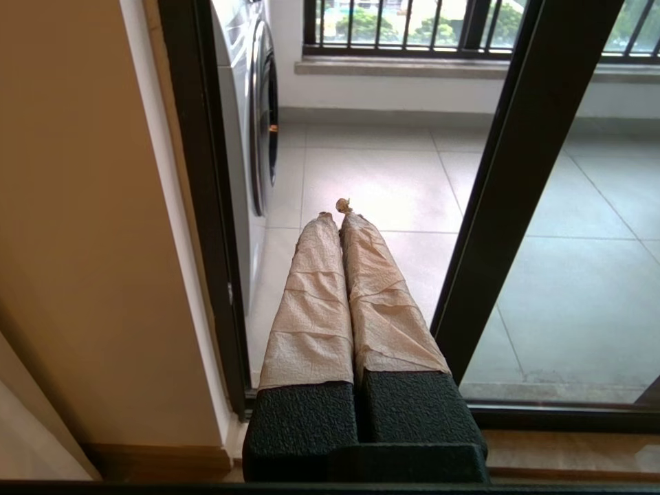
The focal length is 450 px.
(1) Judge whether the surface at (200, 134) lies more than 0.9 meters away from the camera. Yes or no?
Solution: no
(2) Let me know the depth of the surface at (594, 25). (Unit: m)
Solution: 0.491
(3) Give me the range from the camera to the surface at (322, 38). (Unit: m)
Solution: 1.949
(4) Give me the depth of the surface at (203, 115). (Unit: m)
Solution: 0.488
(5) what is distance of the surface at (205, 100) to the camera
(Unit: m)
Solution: 0.482
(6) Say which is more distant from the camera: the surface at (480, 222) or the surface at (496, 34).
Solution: surface at (496, 34)
